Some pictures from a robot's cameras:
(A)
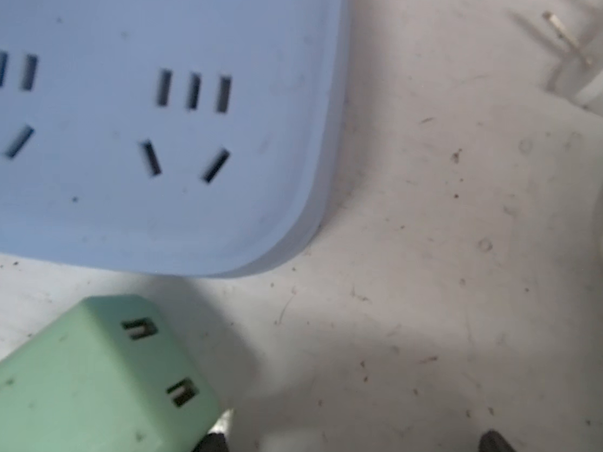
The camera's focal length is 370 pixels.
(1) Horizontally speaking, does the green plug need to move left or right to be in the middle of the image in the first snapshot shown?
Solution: Right
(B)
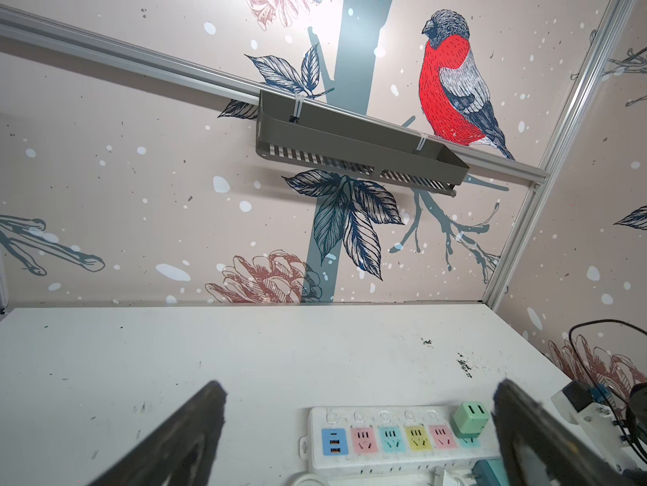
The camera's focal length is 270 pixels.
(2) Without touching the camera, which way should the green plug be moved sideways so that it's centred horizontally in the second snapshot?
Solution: Left
